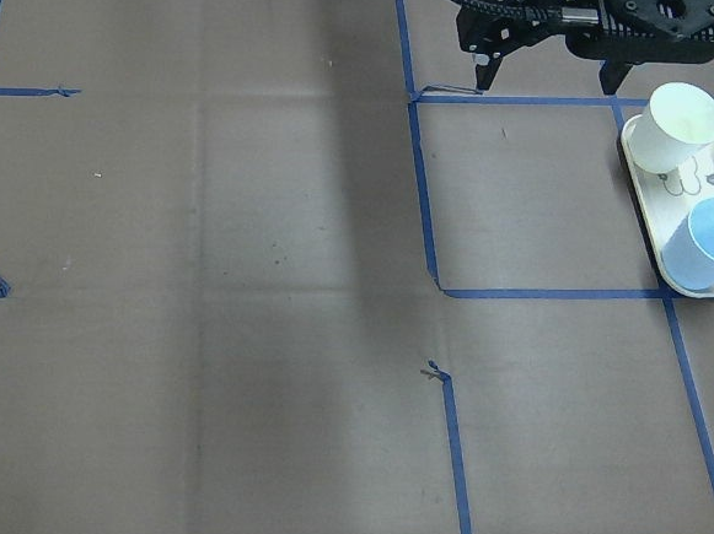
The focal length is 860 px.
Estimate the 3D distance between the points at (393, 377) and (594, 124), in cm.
39.1
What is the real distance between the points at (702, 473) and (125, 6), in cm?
78.2
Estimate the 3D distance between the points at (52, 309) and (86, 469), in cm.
15.7
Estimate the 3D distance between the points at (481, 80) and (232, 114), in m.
0.40
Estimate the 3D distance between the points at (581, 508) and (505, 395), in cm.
11.5
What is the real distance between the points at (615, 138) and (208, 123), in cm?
45.7
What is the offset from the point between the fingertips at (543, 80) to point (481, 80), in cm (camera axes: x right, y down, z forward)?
-4.9, 0.1, -1.1
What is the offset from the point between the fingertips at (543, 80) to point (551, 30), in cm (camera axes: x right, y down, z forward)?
-1.8, -2.6, -7.1
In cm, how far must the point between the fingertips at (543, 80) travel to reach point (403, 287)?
31.1
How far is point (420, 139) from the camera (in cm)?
95.5
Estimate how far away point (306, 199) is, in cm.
91.1
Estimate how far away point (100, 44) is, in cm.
99.7
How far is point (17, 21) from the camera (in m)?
1.01
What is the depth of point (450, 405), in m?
0.81
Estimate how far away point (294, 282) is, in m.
0.86
